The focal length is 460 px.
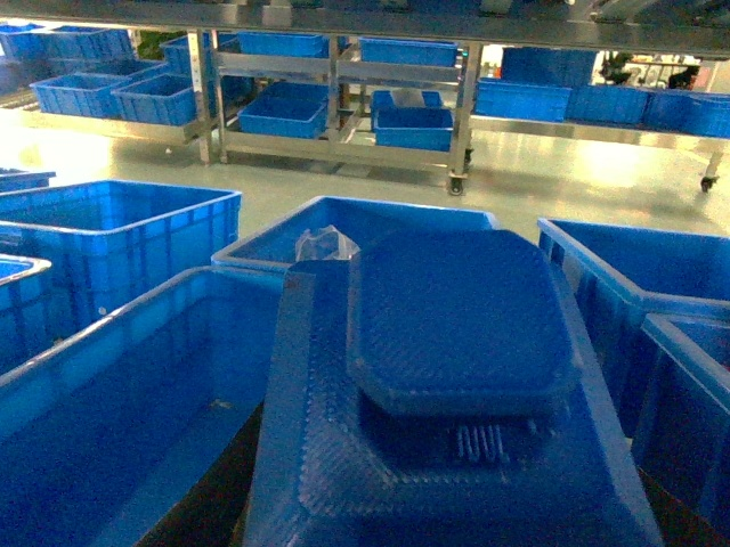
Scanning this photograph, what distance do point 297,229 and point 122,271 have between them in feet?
0.863

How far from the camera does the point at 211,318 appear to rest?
476mm

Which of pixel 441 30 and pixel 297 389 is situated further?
pixel 441 30

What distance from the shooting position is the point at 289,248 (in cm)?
71.4

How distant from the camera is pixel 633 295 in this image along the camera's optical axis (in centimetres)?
46.3

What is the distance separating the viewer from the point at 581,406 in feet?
0.212

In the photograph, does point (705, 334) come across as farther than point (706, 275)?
No

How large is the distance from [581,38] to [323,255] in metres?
0.490

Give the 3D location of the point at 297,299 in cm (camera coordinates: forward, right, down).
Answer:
(7.1, -1.2, 0.2)

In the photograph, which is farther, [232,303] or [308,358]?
[232,303]

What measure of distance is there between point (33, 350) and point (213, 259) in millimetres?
191

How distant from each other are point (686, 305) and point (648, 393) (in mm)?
93

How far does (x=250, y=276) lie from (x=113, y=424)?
17.7 centimetres

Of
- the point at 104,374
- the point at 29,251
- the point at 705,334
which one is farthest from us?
the point at 29,251

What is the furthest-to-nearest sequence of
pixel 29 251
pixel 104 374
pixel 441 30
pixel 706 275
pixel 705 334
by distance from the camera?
pixel 706 275, pixel 441 30, pixel 29 251, pixel 705 334, pixel 104 374

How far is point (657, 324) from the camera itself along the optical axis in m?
0.417

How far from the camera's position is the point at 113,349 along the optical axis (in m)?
0.337

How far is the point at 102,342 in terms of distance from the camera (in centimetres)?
32.3

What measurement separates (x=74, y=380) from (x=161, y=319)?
10.4 cm

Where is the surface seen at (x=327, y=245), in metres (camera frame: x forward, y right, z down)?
(0.709, -0.074, -0.058)

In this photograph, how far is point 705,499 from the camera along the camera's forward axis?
0.332m

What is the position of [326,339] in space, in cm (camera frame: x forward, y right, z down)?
(6.7, -0.7, 0.8)

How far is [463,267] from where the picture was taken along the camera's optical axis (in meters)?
0.068
